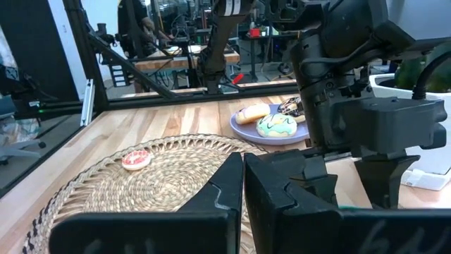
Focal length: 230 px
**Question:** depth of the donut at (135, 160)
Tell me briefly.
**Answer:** Roughly 40.5 centimetres from the viewpoint.

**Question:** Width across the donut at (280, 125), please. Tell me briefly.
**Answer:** 8.3 centimetres wide.

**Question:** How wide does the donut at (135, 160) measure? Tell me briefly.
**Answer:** Maybe 4.8 centimetres.

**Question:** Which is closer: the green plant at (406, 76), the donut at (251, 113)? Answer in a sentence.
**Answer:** The green plant sits closer.

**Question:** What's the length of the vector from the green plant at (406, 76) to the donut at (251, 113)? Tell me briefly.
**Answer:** Estimated: 28.5 centimetres.

